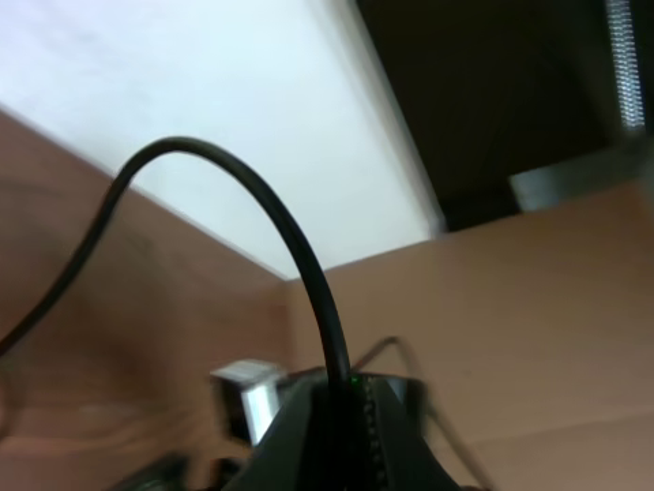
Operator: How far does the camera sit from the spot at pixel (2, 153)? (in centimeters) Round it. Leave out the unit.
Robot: 47
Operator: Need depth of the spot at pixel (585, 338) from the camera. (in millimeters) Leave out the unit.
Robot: 782
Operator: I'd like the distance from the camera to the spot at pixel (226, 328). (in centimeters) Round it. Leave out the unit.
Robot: 78
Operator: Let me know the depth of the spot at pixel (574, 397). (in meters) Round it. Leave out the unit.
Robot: 0.76
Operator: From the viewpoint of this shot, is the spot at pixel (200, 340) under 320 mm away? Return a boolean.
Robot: false
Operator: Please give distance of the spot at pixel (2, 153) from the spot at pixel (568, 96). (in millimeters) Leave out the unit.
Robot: 879
